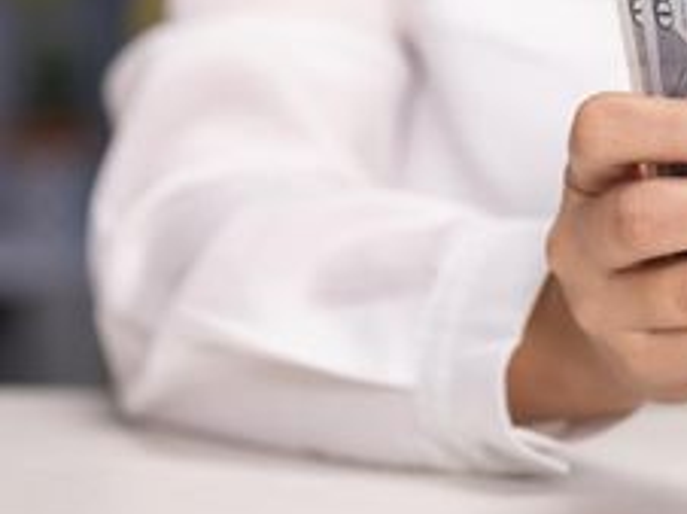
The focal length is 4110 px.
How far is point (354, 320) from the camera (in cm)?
137.9
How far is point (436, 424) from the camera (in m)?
1.318
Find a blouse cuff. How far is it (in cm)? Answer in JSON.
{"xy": [484, 351], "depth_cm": 131.6}
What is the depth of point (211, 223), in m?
1.444
